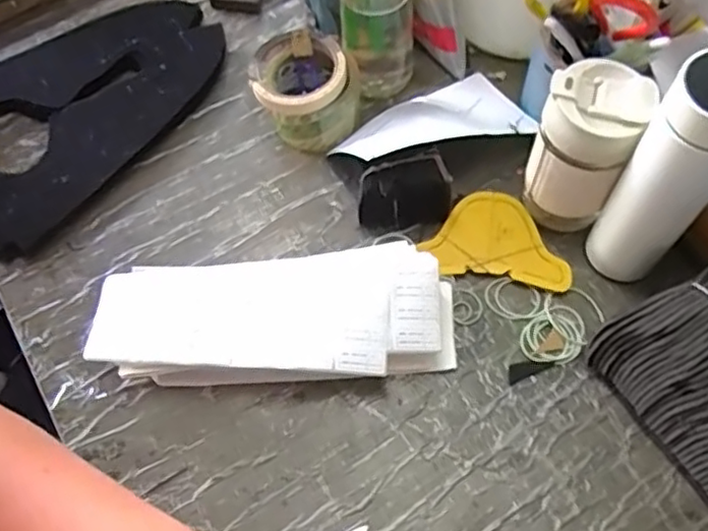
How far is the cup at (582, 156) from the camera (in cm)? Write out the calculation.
Edge pixels: (620, 62), (539, 224)
Physical span ≈ 15.7 cm
Span in the image = √((620 − 539)² + (224 − 62)²) = 181 px
Focal length ≈ 660 px
Depth = focal length × physical span ÷ span in the image = 660 × 15.7 ÷ 181 = 57.2 cm
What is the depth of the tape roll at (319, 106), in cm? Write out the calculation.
Edge pixels: (303, 27), (304, 151)
Physical span ≈ 12.6 cm
Span in the image = √((304 − 303)² + (151 − 27)²) = 124 px
Depth = focal length × physical span ÷ span in the image = 660 × 12.6 ÷ 124 = 67.1 cm
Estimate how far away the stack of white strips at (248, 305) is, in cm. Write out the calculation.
Edge pixels: (89, 333), (452, 303)
Physical span ≈ 32.1 cm
Span in the image = √((452 − 89)² + (333 − 303)²) = 364 px
Depth = focal length × physical span ÷ span in the image = 660 × 32.1 ÷ 364 = 58.2 cm
